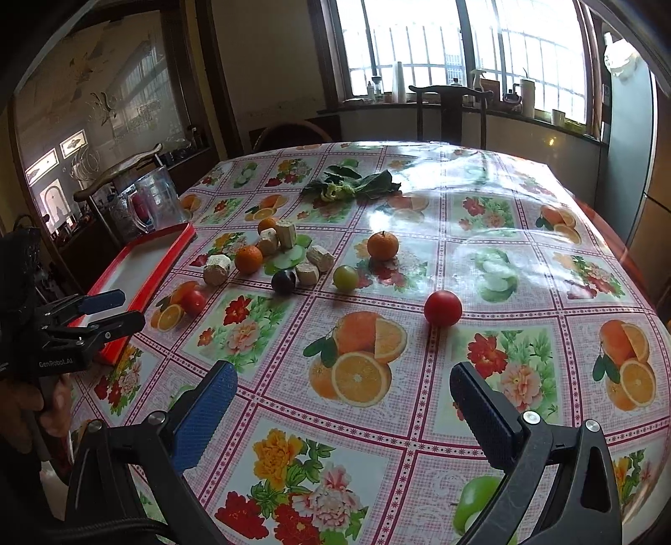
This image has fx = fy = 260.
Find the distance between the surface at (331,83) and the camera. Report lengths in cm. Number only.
131.6
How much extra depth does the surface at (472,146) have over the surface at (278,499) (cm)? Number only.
104.2
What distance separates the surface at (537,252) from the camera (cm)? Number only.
24.5
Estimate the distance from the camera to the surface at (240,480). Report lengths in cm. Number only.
13.8
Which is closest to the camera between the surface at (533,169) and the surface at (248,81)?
surface at (533,169)
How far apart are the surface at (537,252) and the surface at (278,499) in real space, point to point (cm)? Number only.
35.7
